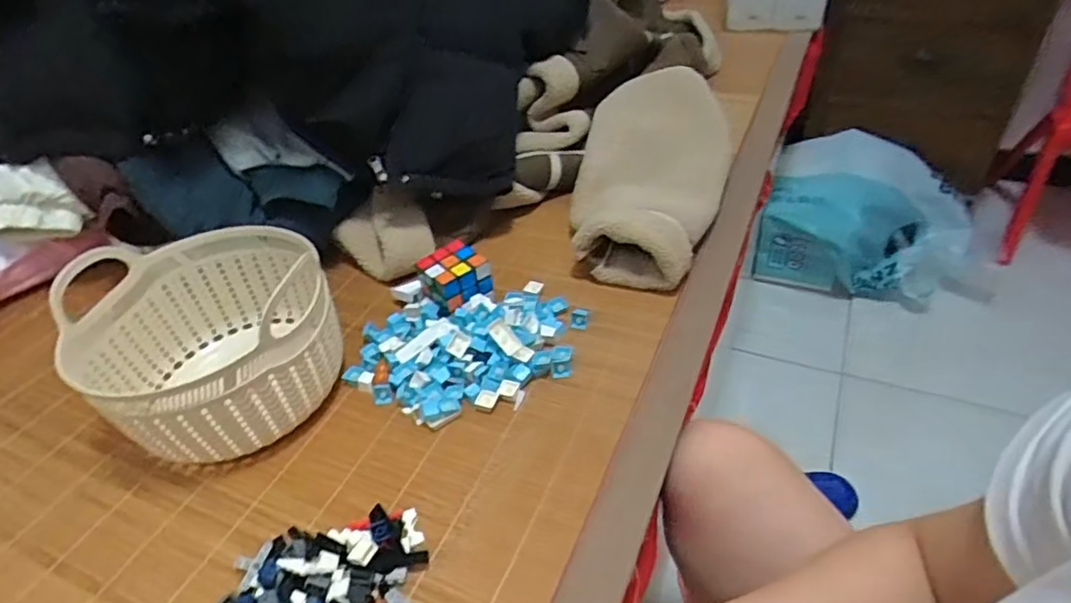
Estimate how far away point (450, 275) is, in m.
0.657
